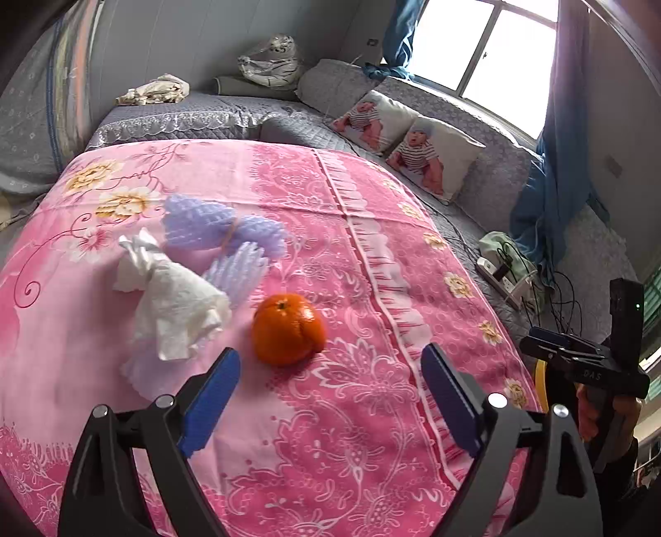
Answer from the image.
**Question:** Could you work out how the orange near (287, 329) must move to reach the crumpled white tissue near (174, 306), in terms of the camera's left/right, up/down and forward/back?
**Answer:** Left: 55 mm; up: 20 mm; back: 57 mm

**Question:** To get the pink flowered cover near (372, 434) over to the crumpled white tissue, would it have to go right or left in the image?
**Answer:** Left

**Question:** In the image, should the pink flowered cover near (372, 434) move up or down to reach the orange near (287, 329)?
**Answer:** Up

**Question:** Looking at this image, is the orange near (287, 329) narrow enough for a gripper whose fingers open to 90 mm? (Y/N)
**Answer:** Y

